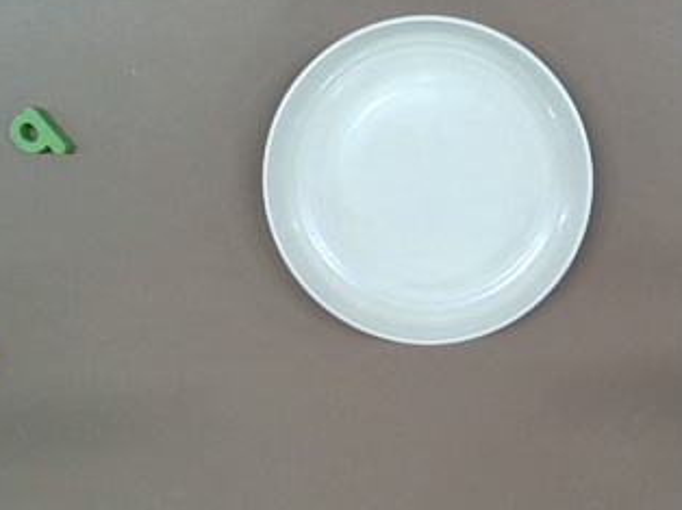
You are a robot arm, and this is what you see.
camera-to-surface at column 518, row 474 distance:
56.2 cm
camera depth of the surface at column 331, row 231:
53.7 cm
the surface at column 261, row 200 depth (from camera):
54.5 cm
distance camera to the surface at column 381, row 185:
52.8 cm
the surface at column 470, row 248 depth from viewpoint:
53.0 cm
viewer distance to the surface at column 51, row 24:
53.8 cm
